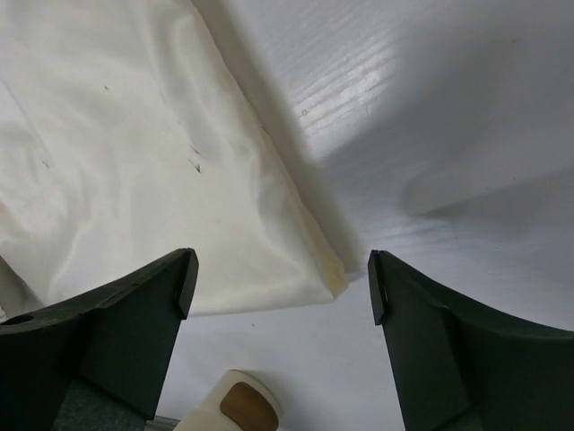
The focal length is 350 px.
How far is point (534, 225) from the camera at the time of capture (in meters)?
0.133

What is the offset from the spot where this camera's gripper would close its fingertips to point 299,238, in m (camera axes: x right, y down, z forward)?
(0.008, -0.007, 0.022)

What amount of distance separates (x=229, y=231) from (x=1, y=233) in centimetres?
37.4

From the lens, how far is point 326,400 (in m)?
0.262

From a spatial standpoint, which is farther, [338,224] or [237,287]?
[237,287]

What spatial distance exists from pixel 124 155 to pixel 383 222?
17.9 cm

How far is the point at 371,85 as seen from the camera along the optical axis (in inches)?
5.45

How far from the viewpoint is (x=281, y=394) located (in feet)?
0.956

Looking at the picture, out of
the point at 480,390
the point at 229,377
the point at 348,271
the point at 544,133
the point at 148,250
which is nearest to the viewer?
the point at 480,390

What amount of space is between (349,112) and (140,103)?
128 mm

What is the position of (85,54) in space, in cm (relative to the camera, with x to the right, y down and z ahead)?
(-12.4, -9.4, 20.6)

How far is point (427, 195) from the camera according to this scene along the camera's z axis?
5.85 inches

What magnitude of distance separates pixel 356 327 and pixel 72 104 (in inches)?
9.24

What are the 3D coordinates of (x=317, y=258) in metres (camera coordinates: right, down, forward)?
(0.011, 0.022, 0.173)

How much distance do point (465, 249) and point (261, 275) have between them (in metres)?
0.120

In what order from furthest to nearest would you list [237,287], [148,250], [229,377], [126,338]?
[229,377] > [148,250] > [237,287] > [126,338]

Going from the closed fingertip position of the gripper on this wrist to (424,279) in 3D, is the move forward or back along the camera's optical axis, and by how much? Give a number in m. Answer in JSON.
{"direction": "back", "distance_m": 0.041}

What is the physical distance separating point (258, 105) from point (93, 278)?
30.3 centimetres

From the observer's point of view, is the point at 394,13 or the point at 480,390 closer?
the point at 480,390

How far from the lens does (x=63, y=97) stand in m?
0.234

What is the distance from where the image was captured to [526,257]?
0.461 feet

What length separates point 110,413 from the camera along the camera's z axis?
0.286ft

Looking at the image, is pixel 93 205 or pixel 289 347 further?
pixel 93 205

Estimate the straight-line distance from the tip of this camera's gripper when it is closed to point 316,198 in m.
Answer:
0.042

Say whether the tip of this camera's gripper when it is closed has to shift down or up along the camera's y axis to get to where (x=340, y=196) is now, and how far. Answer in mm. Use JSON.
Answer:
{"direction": "up", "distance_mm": 27}

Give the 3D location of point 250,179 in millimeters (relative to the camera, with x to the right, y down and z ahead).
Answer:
(-22, -17, 173)

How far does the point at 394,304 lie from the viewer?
12.0cm
